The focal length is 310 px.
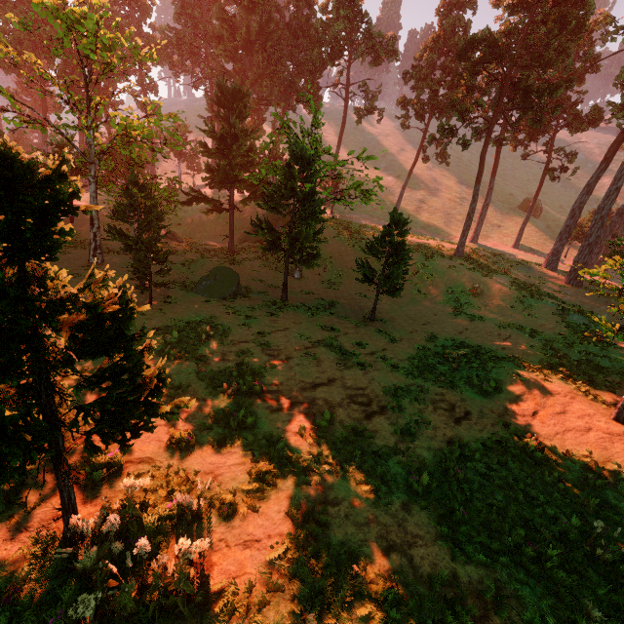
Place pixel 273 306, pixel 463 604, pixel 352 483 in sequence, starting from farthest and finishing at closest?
pixel 273 306 > pixel 352 483 > pixel 463 604

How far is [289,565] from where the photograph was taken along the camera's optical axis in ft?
17.5

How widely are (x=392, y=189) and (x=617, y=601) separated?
5721 centimetres

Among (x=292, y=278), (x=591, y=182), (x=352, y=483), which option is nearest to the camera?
(x=352, y=483)

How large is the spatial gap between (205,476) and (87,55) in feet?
64.5

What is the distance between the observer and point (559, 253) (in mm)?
29078

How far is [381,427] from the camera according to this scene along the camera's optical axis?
9234mm

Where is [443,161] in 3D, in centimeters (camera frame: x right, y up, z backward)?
(1608, 1847, -3825)

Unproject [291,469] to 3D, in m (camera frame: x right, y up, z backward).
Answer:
(-0.49, -3.68, -7.30)

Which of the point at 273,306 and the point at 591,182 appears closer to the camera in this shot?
the point at 273,306

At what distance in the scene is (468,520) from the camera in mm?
6613

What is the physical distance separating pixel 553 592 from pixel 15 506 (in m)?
9.92

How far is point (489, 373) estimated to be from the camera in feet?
41.7

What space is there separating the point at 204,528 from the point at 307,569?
2050mm

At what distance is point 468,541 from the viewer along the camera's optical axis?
20.5ft

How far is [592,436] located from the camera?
942 centimetres

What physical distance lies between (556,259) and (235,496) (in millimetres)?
34540

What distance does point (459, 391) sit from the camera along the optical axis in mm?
11922

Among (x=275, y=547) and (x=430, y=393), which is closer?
(x=275, y=547)

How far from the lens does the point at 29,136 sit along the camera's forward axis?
70375 millimetres

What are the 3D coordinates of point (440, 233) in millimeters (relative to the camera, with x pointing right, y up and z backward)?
(17503, 10715, -42594)

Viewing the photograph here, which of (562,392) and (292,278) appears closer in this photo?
(562,392)

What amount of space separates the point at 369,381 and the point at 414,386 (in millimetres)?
1721
